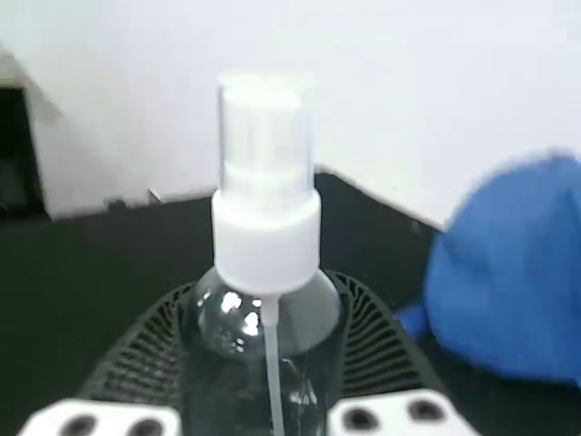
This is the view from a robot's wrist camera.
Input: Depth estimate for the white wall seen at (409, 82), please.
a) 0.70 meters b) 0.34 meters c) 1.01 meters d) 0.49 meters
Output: d
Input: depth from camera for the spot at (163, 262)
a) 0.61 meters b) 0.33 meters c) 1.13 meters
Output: b
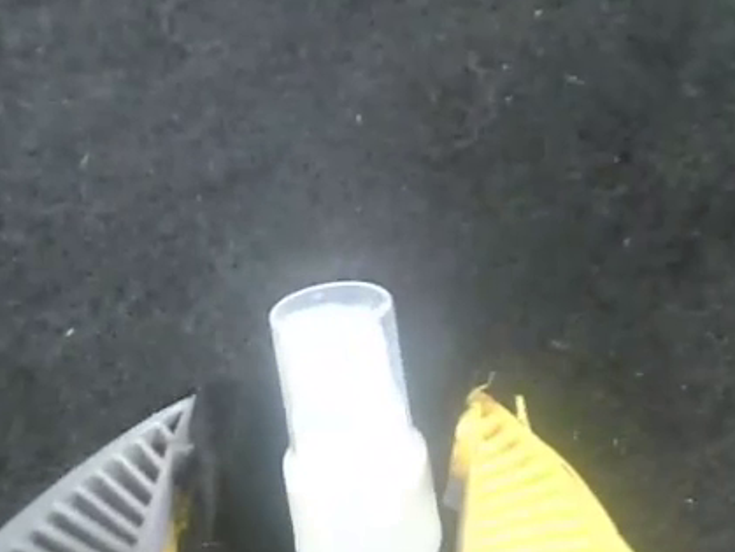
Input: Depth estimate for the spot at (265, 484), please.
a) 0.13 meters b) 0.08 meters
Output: a
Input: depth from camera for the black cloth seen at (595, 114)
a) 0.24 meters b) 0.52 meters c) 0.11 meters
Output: c
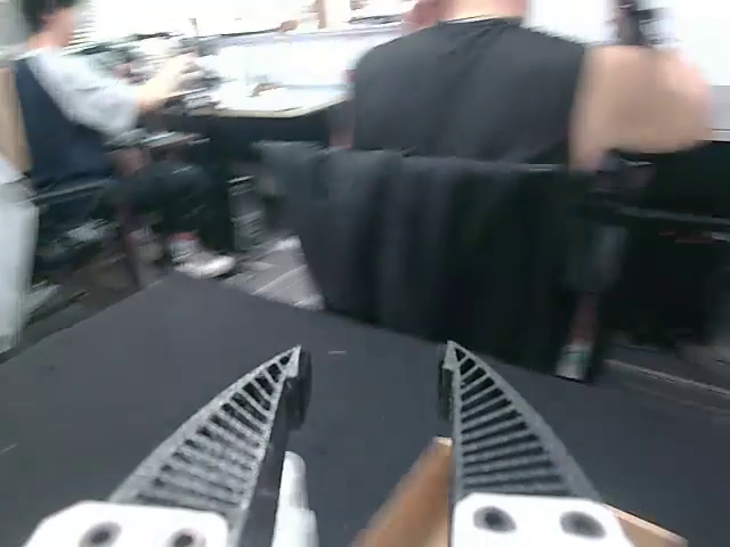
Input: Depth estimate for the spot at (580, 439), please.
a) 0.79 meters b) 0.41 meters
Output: b
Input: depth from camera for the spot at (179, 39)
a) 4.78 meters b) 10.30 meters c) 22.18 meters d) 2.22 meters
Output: d
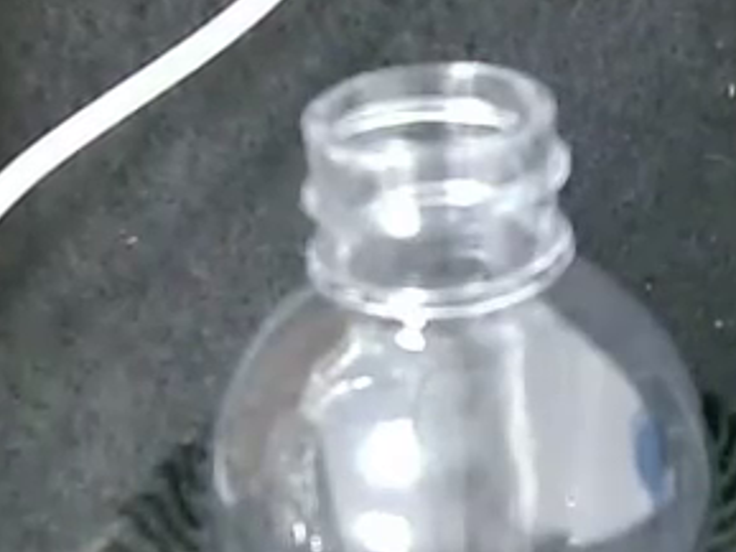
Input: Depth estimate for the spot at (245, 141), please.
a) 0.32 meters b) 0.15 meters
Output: b
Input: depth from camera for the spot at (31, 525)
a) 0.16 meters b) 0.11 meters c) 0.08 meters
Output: a
